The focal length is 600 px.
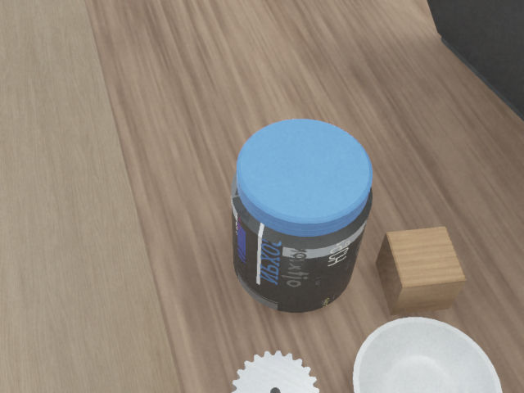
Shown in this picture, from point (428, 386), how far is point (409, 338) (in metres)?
0.03

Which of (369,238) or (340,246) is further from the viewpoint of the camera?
(369,238)

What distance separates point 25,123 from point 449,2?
1.07 meters

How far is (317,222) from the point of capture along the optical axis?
0.28 meters

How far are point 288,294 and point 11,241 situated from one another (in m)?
0.91

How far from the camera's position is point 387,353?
33.4 cm

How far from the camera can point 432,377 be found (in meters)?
0.33

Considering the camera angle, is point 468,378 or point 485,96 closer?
point 468,378

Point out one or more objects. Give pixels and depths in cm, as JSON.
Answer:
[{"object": "block", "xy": [419, 270], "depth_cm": 33.4}]

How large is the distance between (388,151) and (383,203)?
0.157 feet

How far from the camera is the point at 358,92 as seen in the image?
473 mm

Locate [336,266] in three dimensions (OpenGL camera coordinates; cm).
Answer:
(3.9, -3.7, -31.7)

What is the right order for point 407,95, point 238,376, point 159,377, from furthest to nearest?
point 159,377 → point 407,95 → point 238,376

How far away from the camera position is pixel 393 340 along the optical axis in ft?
1.10

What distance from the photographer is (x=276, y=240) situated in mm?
296

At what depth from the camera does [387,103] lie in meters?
0.47

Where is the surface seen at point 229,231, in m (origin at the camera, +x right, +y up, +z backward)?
(-0.021, -0.023, -0.390)

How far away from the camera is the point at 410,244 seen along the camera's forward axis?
34.4 cm
